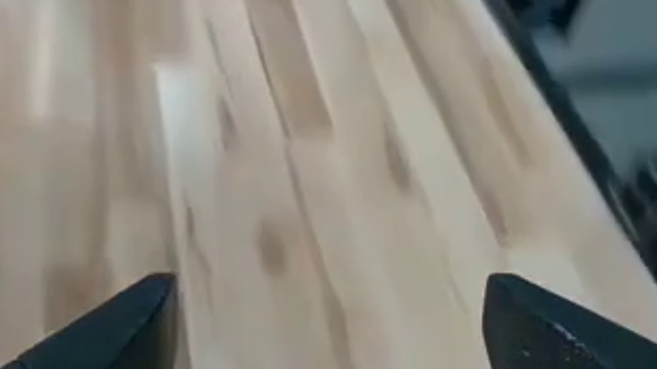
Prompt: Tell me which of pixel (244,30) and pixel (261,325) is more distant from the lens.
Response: pixel (244,30)

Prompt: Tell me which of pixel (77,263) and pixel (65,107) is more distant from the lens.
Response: pixel (65,107)

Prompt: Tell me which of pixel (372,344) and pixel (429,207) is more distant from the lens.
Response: pixel (429,207)

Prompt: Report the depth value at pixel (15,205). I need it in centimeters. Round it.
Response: 47

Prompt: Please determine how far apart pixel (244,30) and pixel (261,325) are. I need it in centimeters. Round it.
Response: 29

